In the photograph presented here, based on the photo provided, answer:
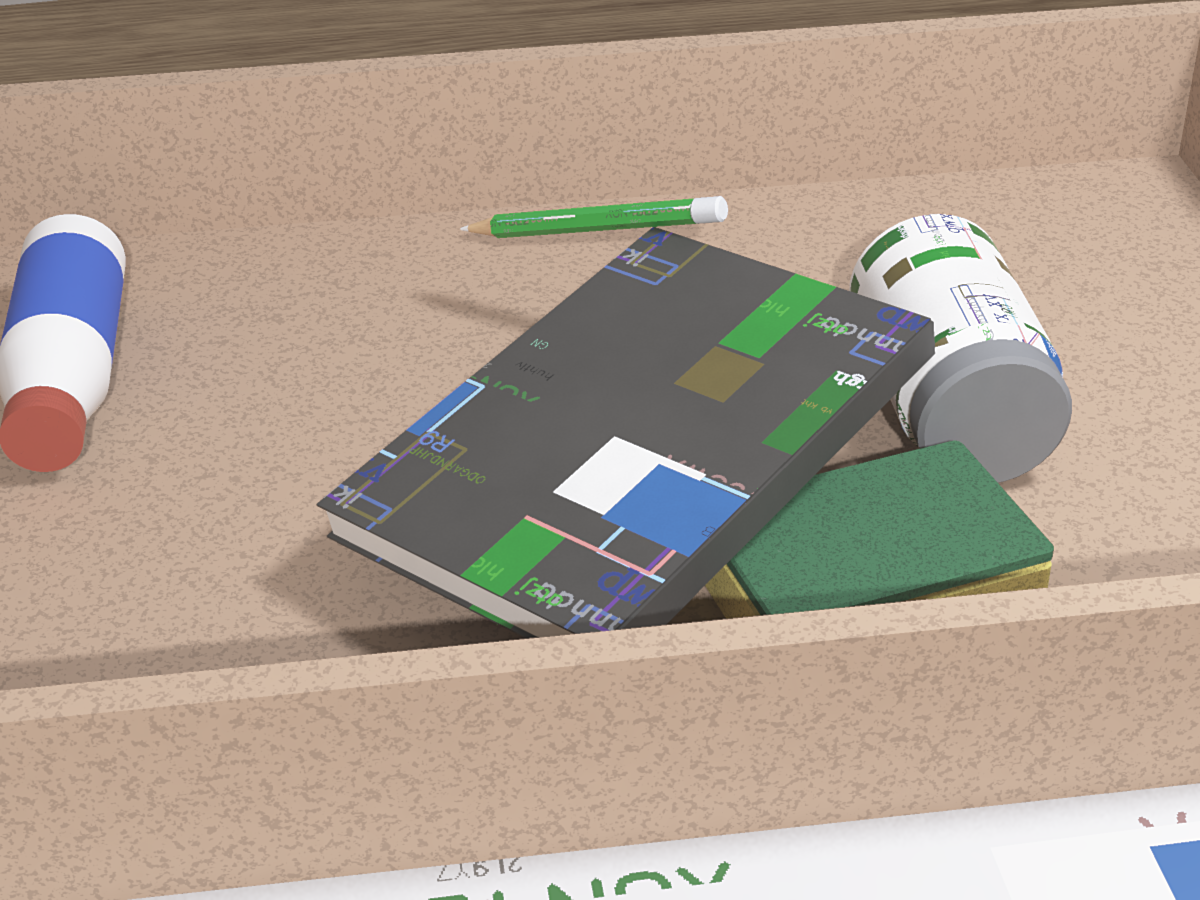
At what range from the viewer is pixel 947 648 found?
0.55m

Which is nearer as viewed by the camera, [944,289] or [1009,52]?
[944,289]

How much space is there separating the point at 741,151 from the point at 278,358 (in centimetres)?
24.0

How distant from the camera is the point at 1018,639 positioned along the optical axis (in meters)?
0.55

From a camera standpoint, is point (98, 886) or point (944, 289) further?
point (944, 289)

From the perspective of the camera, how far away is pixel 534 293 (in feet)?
2.71

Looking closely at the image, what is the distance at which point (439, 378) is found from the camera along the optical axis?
77.5cm

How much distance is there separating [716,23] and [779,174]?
205.0 cm

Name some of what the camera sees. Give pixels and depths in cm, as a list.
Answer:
- pencil (603, 218): 75.7 cm
- sponge (887, 539): 64.1 cm

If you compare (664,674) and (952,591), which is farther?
(952,591)

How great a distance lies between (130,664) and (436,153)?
0.31 metres

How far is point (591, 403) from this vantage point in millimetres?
673

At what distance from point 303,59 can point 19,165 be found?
2.02 m

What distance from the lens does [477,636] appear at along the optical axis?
2.135ft

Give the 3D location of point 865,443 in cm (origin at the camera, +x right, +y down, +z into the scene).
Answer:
(10.1, -0.2, 73.5)

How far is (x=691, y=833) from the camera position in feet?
1.90

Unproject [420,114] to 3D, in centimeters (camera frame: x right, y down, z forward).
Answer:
(-7.9, -14.8, 85.4)

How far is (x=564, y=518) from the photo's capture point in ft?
2.06
